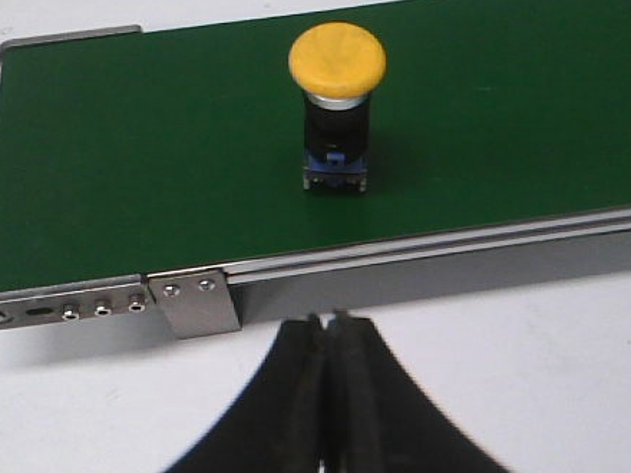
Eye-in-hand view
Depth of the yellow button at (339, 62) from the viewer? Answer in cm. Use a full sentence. Seen from the camera, the yellow button at (339, 62) lies at a depth of 26.9 centimeters.
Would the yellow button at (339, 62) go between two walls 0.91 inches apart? nope
